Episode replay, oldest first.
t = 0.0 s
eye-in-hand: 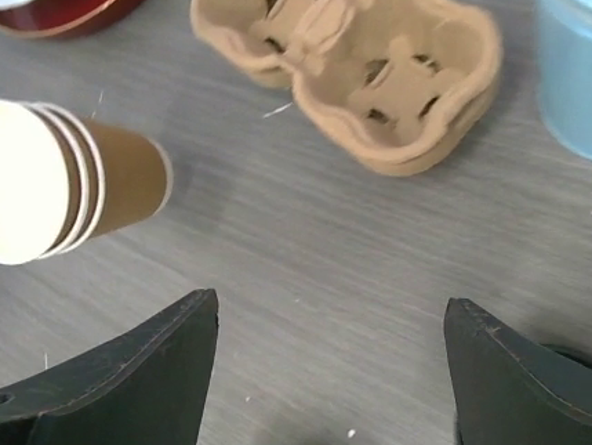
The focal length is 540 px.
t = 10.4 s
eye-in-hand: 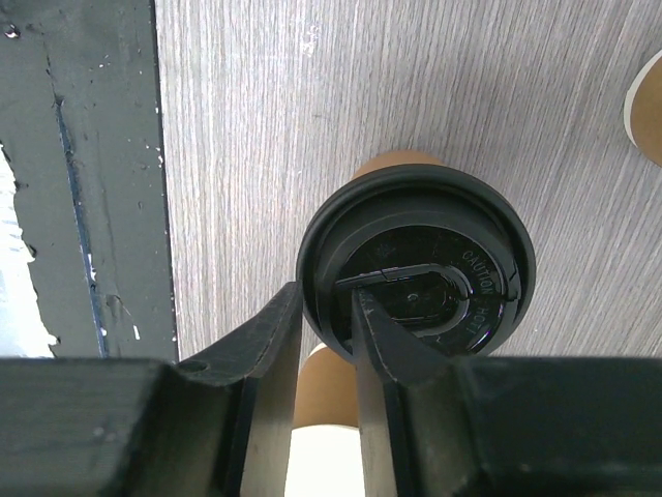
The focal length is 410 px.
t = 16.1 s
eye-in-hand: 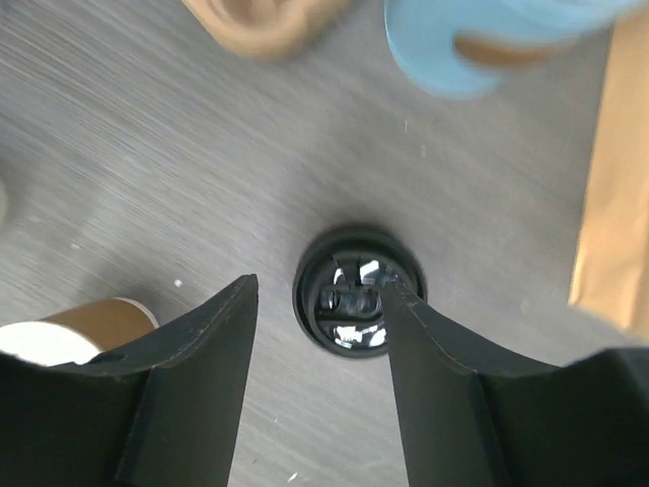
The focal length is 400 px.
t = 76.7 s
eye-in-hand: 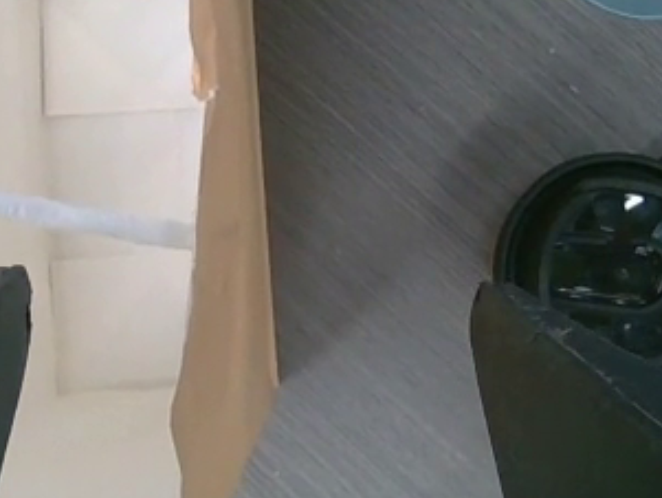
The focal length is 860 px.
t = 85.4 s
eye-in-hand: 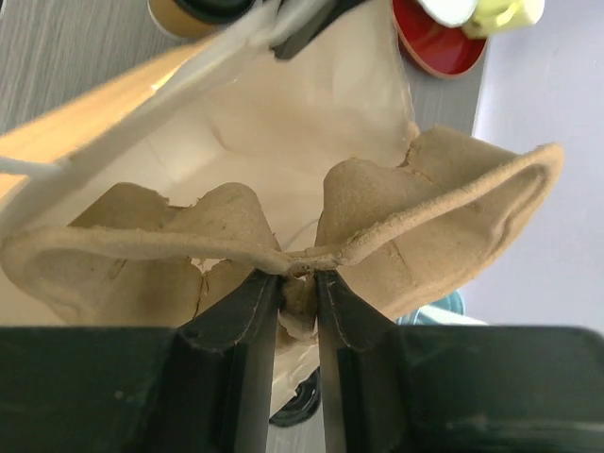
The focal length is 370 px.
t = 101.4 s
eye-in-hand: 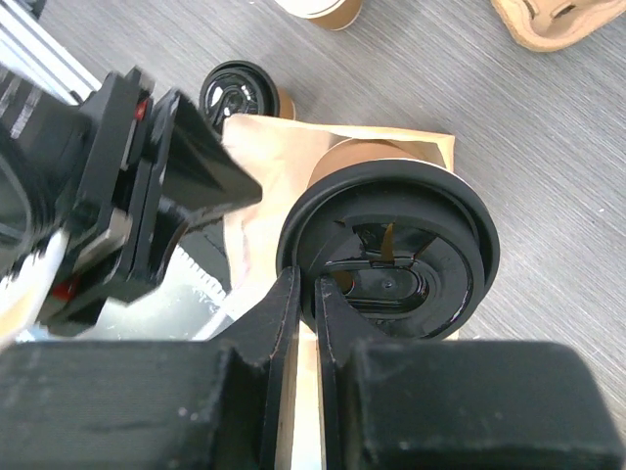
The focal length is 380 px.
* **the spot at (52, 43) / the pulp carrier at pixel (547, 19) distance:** 25.4 in.
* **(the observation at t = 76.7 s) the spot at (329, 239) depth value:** 16.9 in.
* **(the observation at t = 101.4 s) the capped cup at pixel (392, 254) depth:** 5.6 in.
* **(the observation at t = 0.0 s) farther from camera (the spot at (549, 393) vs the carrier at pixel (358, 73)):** The carrier at pixel (358, 73).
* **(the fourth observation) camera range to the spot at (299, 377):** 16.8 in.
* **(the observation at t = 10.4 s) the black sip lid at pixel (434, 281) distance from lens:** 5.7 in.
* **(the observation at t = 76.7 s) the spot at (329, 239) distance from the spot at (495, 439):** 11.5 in.
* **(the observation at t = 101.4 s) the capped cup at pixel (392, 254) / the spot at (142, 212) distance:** 3.6 in.
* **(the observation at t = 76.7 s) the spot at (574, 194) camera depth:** 12.6 in.
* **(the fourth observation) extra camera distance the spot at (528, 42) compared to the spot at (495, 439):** 11.4 in.
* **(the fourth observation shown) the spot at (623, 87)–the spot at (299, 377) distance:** 8.4 in.
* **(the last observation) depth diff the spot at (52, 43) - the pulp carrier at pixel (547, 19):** 7.5 in.
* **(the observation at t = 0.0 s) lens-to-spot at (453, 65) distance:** 12.8 in.
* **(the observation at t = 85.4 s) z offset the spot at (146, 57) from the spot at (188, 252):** 10.0 in.
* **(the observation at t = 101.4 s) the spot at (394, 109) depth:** 17.3 in.
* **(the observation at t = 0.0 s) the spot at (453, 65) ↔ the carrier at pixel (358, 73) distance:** 2.4 in.
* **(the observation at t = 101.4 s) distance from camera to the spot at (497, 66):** 15.8 in.
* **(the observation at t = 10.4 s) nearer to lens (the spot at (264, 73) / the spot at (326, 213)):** The spot at (326, 213).
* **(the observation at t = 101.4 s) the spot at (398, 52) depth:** 16.8 in.
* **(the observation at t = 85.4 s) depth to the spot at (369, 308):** 3.7 in.
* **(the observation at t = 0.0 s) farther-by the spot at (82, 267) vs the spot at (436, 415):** 6.1 in.
